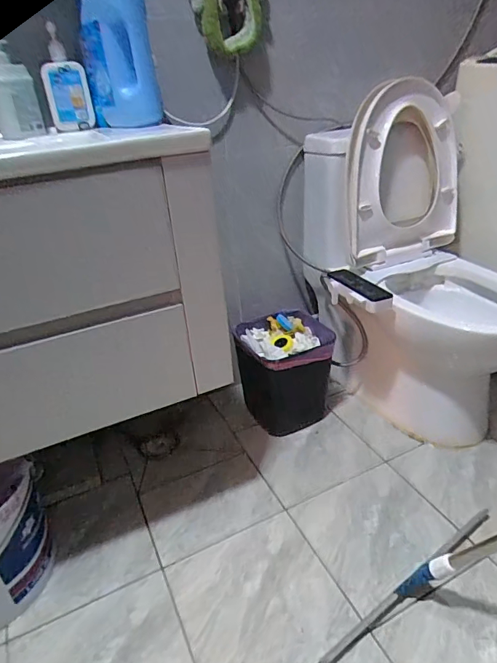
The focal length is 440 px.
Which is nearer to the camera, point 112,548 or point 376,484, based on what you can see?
point 112,548

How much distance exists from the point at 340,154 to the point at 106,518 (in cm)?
105.5

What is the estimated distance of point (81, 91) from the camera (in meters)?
0.88

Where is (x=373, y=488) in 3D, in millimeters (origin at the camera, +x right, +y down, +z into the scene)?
(301, 376, 1063)

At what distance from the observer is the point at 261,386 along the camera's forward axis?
1.38 metres

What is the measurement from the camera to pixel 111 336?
0.73 meters

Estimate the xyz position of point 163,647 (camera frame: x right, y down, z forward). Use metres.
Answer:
(-0.151, 0.562, 0.785)

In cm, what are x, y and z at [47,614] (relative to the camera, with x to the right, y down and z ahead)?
(-38.2, 53.8, 84.2)

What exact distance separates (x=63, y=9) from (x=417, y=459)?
1.22 m

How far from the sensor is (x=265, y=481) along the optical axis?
1092mm

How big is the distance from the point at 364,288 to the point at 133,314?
1.901 feet

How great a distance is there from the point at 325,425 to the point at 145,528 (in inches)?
21.55

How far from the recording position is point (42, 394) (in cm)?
71.8

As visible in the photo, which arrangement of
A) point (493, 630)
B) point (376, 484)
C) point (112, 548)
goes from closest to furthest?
point (493, 630), point (112, 548), point (376, 484)

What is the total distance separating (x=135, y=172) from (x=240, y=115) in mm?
561

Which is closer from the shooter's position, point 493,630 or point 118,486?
point 493,630

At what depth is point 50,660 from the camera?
30.32 inches

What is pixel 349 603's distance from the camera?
828mm

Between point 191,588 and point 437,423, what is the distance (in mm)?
725

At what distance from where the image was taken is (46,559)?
908 mm

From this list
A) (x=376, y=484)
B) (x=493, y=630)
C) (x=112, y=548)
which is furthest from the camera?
(x=376, y=484)

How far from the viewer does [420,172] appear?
113.5 cm

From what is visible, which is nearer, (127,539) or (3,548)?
(3,548)
